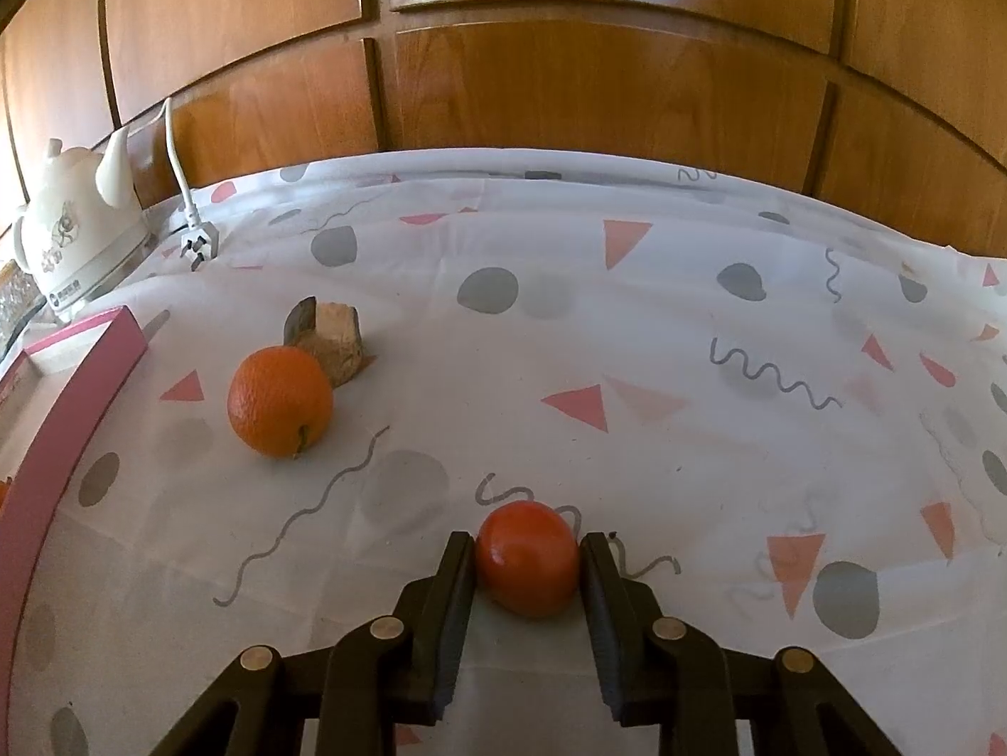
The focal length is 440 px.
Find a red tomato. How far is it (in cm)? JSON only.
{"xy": [526, 547], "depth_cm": 10.2}
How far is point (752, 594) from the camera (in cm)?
11.2
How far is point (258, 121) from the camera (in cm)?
28.7
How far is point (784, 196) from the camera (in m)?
0.284
